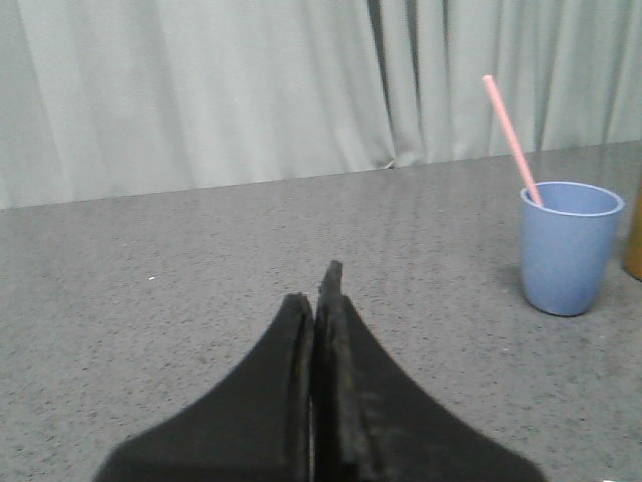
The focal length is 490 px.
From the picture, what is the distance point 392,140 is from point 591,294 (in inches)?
18.32

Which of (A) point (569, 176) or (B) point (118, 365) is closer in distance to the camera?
(B) point (118, 365)

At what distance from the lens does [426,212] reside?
0.67 metres

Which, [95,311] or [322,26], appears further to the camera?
[322,26]

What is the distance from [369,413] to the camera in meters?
0.07

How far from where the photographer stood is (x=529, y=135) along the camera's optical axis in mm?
906

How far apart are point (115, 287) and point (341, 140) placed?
443mm

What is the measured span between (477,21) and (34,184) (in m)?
0.73

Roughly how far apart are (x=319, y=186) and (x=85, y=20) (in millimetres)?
399

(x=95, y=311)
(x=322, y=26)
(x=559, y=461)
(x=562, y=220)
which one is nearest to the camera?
(x=559, y=461)

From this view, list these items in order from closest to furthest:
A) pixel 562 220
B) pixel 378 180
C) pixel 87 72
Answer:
pixel 562 220, pixel 87 72, pixel 378 180

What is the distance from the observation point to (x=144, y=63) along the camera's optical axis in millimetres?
713

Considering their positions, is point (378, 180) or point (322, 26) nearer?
point (322, 26)

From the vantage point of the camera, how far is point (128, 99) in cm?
72.1

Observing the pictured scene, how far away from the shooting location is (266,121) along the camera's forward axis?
30.78 inches

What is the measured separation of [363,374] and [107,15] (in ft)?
2.40

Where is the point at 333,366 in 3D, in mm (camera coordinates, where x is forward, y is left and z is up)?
(90, -2, -27)

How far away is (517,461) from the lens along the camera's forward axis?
0.06 metres

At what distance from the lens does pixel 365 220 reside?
65.8 centimetres

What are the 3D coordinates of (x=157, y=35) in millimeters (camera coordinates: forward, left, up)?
(711, 235, 262)

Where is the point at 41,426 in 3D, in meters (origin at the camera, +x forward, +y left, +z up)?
(0.355, 0.201, -0.149)

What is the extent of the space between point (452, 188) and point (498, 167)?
0.14 metres

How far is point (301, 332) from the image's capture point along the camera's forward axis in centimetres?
10.2
